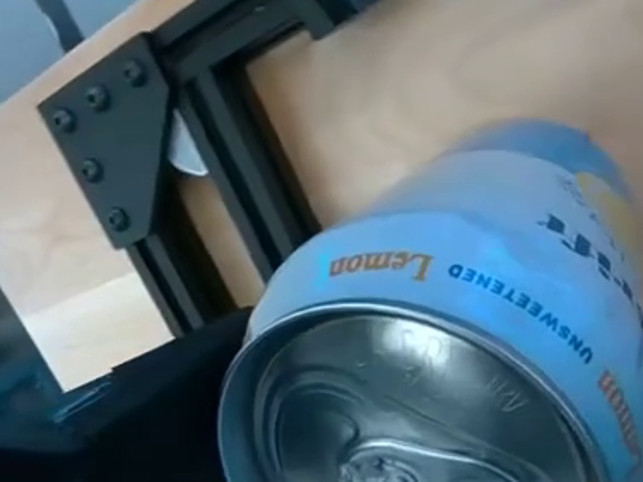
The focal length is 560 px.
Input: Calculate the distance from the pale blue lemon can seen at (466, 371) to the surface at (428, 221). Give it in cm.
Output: 2.2 centimeters.
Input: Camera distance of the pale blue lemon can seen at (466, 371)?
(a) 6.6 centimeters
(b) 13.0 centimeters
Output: a
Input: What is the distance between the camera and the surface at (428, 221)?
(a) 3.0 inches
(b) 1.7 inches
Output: a
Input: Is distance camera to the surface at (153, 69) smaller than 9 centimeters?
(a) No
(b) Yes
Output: a
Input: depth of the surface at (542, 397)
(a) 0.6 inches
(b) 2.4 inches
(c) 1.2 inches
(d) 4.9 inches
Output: b
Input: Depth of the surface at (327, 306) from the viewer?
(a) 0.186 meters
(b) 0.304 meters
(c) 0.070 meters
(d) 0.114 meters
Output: c
